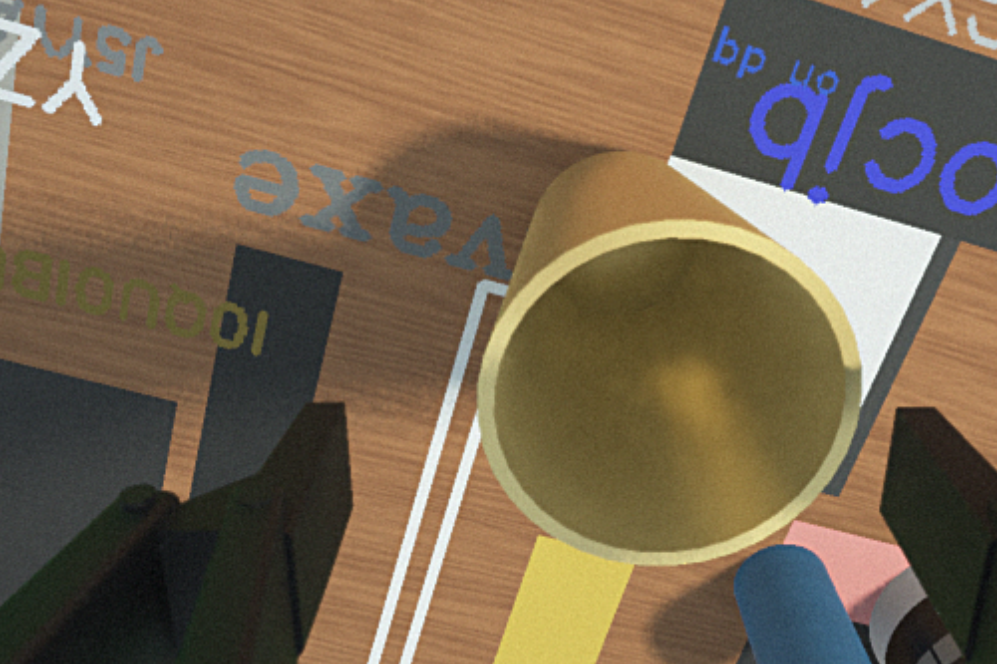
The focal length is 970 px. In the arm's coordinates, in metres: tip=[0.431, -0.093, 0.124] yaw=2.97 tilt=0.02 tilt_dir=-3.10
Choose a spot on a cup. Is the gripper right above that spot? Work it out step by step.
Cup: pixel (663, 371)
Where the gripper would land: (580, 247)
Error right in the picture: about 0.019 m
Error up in the picture: about -0.022 m
Picture right, in the arm's axes = (cos(yaw), sin(yaw)) = (cos(2.97), sin(2.97)) = (-0.985, 0.171)
Picture up, in the arm's axes = (-sin(yaw), cos(yaw)) = (-0.171, -0.985)
Move = error right * picture right + error up * picture up = 0.019 * (-0.985, 0.171) + (-0.022) * (-0.171, -0.985) = (-0.015, 0.025) m
Target = tip + move = (0.431, -0.093) + (-0.015, 0.025) = (0.416, -0.068) m
Distance to move = sqrt((-0.015)^2 + 0.025^2) = 0.029 m
Lined up (within 0.02 m)? 0.029 >= 0.02, so no
